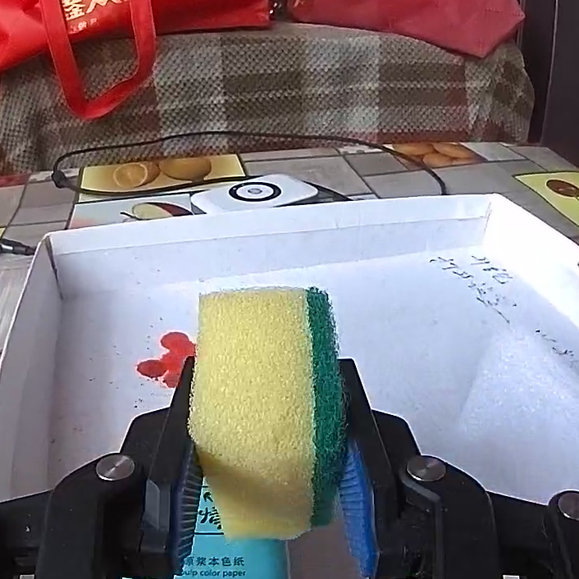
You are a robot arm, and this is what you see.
* **the pale yellow sponge width estimate:** 2.3 centimetres
* **the pale yellow sponge depth from viewpoint:** 9.2 centimetres
